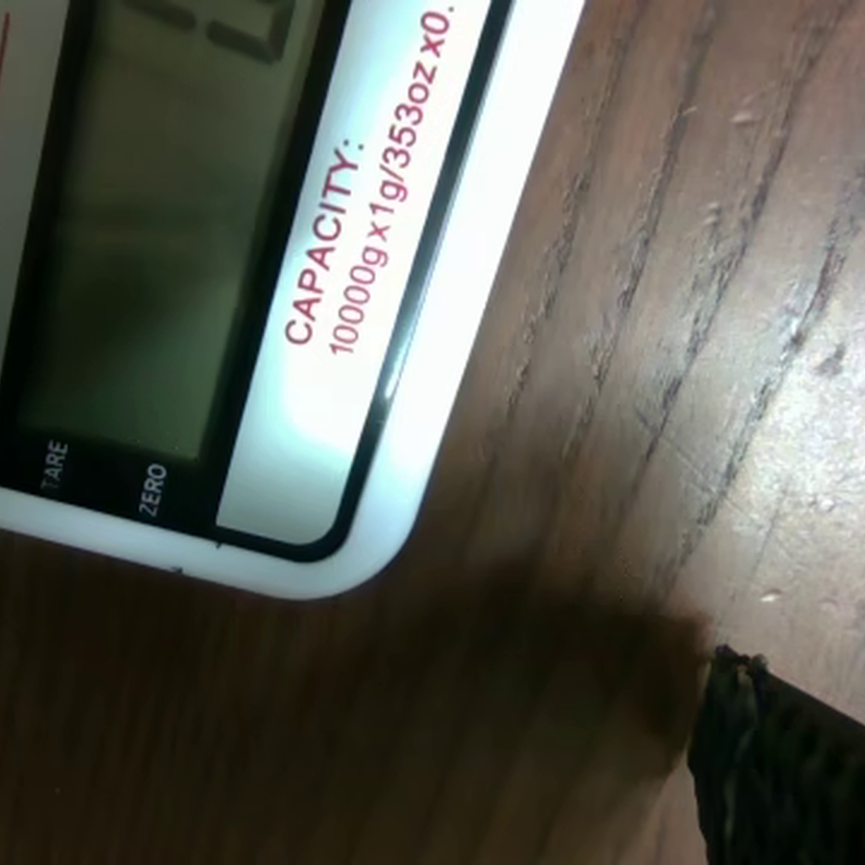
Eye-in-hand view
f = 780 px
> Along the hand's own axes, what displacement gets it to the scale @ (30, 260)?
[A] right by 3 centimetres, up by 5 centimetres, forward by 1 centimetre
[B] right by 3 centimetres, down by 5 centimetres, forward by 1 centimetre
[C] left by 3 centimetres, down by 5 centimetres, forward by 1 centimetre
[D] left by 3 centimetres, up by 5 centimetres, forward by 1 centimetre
[D] left by 3 centimetres, up by 5 centimetres, forward by 1 centimetre
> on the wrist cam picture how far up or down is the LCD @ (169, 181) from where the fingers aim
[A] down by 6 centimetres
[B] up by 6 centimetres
[B] up by 6 centimetres
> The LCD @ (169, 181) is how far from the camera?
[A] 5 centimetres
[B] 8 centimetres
[B] 8 centimetres
